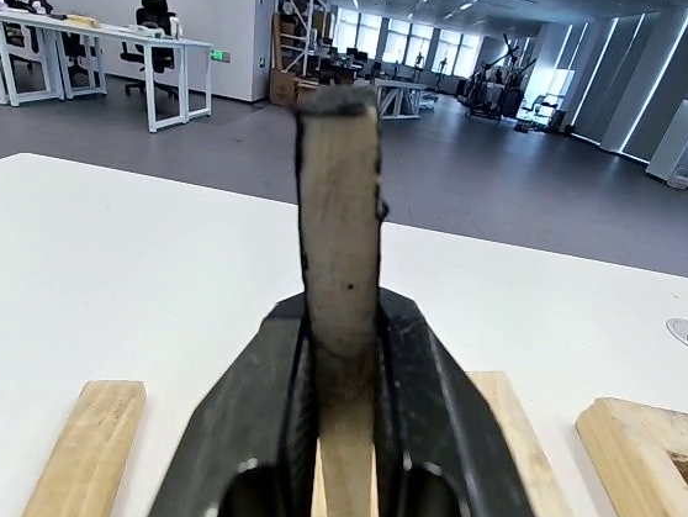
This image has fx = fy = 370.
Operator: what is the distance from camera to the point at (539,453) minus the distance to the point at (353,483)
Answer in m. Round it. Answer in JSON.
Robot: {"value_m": 0.08}
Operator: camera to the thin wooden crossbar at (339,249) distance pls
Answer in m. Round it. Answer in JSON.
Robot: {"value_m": 0.06}
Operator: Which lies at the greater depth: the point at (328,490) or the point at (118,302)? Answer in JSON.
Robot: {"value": "point at (118,302)"}
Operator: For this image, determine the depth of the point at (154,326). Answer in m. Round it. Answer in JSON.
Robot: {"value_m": 0.23}
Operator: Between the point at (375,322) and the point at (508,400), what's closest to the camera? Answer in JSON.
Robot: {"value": "point at (375,322)"}
